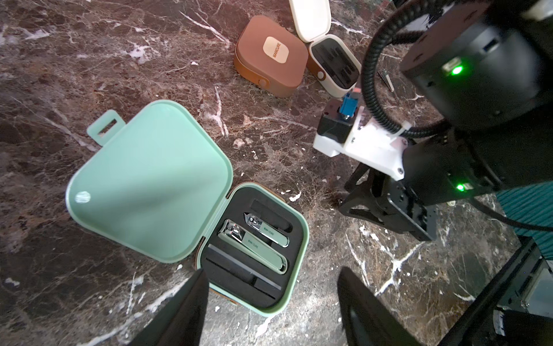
With 58 centimetres more along my pointing direction, would I still be short of the brown case at (269, 57)?
No.
to point at the brown case at (269, 57) how must the gripper move in left right and up down
Left: 0.3 centimetres, then up: 9.5 centimetres.
